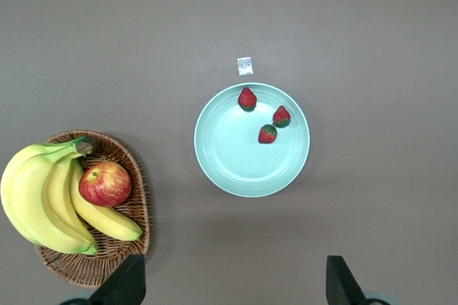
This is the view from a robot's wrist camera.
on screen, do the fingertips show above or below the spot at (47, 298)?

Above.

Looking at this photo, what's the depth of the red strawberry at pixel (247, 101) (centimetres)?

Approx. 51.1 centimetres.

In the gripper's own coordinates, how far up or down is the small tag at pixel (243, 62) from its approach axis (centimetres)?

Up 17.4 centimetres.

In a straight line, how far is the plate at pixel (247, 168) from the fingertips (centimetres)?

Approx. 38.5 centimetres.

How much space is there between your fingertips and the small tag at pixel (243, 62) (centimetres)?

Approx. 42.5 centimetres.

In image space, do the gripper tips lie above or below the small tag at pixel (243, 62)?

Below.

